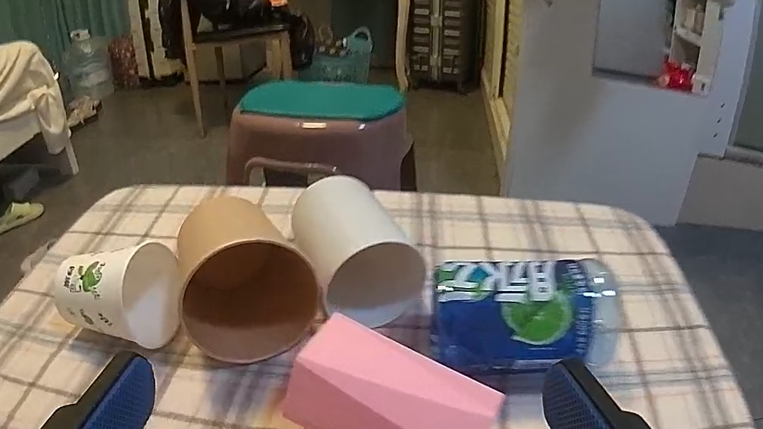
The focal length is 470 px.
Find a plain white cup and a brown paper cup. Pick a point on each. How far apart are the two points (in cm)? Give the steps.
Plain white cup: pixel (370, 269), depth ≈ 29.6 cm
Brown paper cup: pixel (247, 286), depth ≈ 34.2 cm
Gap across the image ≈ 9.1 cm
Depth gap = 34.2 − 29.6 = 4.6 cm
Total distance = √(gap across the image² + depth gap²) = √(9.1² + 4.6²) = 10.2 cm
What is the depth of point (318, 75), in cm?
184.9
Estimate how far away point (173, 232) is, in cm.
41.6
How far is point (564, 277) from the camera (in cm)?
24.6
